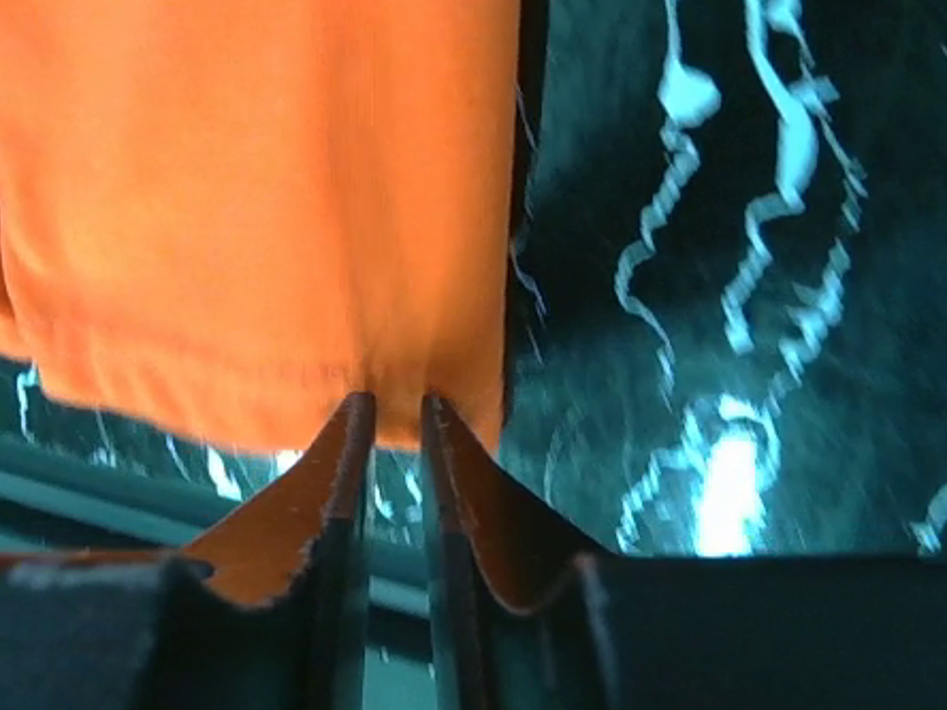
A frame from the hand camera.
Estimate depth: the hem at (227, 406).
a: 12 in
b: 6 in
b
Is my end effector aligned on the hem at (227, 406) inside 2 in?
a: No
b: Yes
b
